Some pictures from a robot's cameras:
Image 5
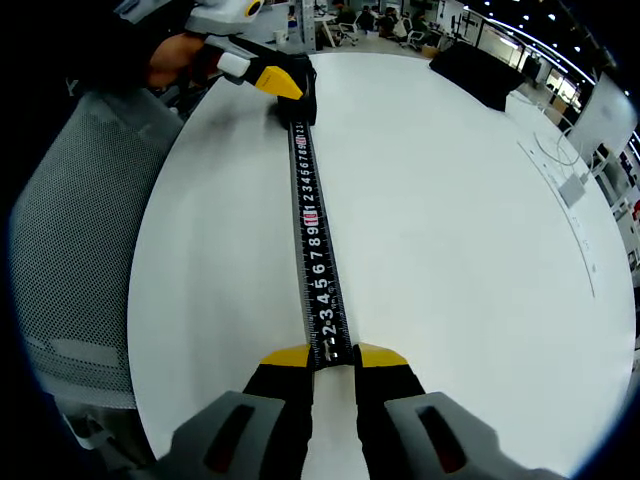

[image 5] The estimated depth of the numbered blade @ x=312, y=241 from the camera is 5.6 inches.
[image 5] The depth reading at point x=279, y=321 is 5.3 inches.
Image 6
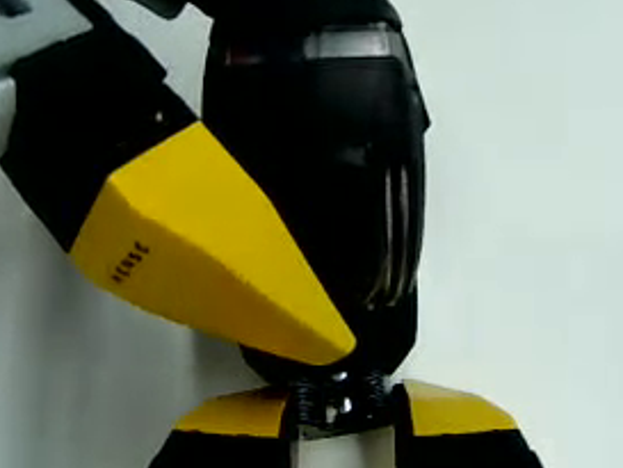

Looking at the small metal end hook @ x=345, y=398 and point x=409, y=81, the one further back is the small metal end hook @ x=345, y=398.
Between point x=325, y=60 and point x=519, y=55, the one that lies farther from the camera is point x=519, y=55.
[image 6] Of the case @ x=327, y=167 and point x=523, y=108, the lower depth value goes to the case @ x=327, y=167.
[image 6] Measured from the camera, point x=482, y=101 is 7.2 inches away.
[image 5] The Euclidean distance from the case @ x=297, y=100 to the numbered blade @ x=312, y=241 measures 6.5 inches.
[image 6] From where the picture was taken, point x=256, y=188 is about 3.0 inches away.
